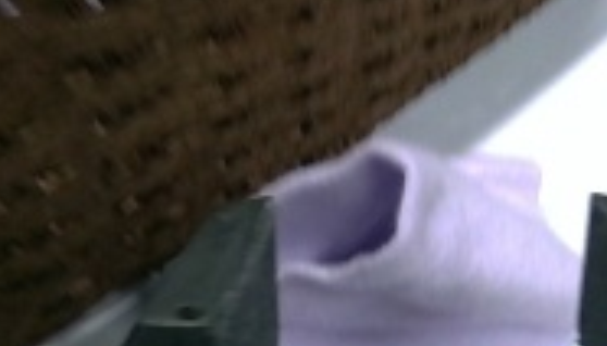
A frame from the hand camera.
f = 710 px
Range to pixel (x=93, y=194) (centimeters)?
14.4 centimetres

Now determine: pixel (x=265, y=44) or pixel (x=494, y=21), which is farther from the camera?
pixel (x=494, y=21)

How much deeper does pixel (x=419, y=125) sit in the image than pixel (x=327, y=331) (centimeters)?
7.0 centimetres

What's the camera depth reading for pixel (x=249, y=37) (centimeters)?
15.2 centimetres

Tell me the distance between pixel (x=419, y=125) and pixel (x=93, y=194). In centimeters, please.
11.2 centimetres

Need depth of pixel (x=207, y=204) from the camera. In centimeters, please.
17.5 centimetres

